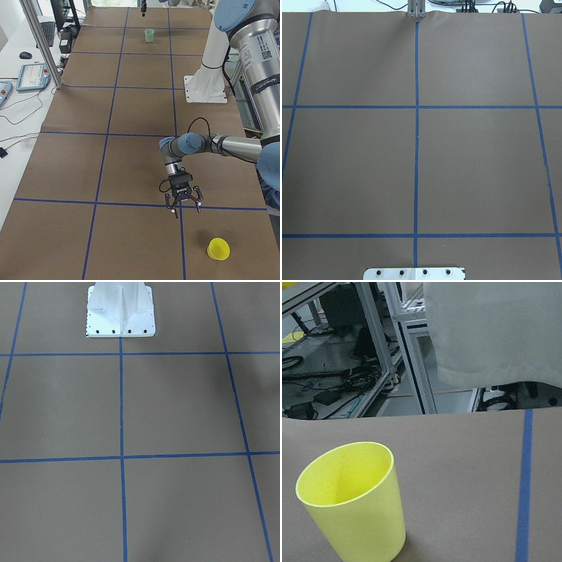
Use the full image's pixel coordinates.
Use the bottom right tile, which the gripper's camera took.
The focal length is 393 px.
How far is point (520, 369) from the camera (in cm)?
113.8
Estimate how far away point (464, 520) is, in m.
0.364
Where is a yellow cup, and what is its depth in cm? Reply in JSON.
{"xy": [354, 504], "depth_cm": 28.2}
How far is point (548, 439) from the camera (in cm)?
44.5
